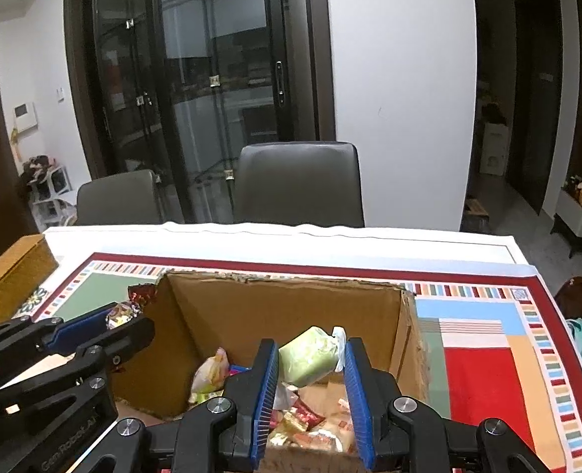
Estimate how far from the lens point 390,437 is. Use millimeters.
Approximately 65mm.
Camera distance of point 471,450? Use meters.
Estimated at 0.055m.
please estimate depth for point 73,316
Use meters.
Depth: 0.465m.
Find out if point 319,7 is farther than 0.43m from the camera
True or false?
True.
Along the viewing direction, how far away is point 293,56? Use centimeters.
It's about 120.6cm away.
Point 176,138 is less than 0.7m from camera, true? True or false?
False.
